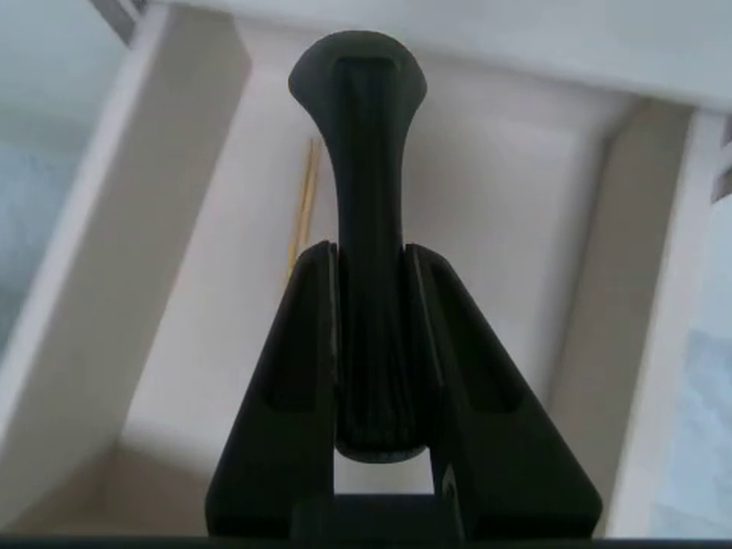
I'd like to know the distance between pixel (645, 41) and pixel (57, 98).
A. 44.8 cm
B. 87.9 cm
A.

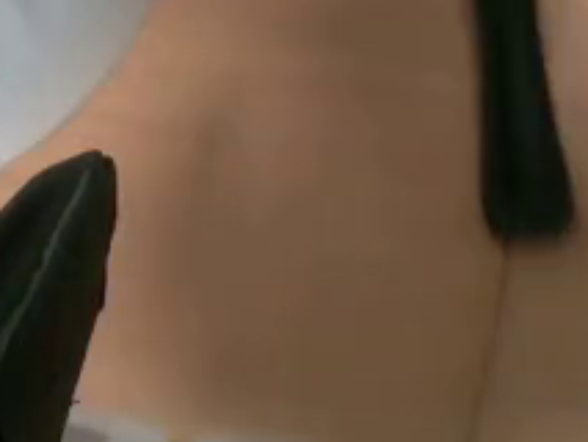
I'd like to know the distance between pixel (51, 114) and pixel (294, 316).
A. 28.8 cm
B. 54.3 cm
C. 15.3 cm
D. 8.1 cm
D.

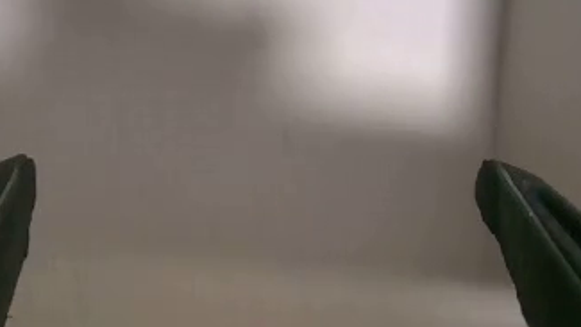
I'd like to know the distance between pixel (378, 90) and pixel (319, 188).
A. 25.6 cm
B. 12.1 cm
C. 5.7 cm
C.

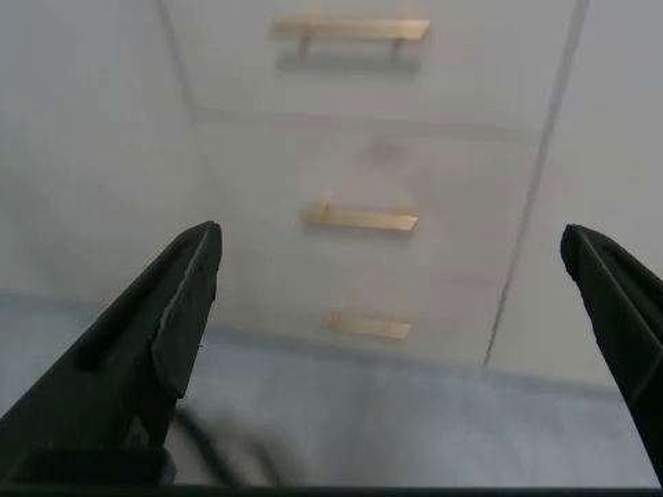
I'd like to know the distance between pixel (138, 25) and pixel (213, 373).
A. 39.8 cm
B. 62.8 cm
B.

